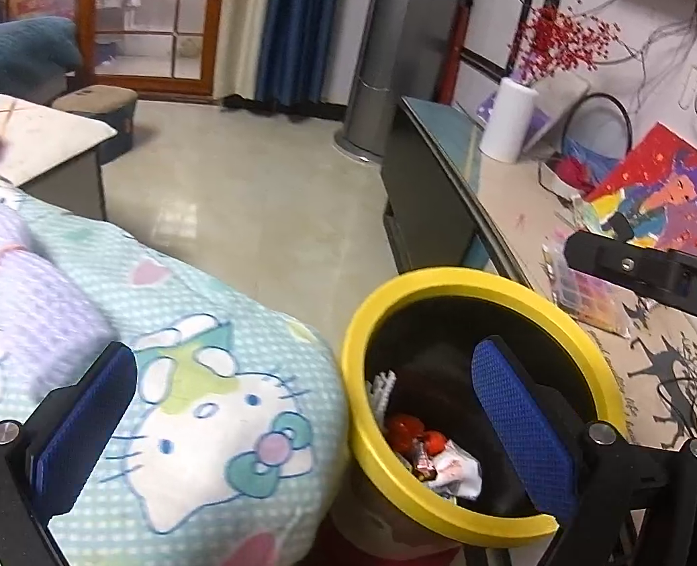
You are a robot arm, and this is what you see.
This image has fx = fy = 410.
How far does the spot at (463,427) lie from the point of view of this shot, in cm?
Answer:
It's 49.7 cm away.
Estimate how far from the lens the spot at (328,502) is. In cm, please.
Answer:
I'd say 18.6 cm.
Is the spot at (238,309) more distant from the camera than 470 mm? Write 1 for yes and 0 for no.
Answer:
0
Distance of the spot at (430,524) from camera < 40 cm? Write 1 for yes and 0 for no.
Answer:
1
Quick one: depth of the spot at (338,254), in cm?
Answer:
Depth: 124.6 cm.
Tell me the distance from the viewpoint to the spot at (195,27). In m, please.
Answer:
The camera is 1.801 m from the spot at (195,27).
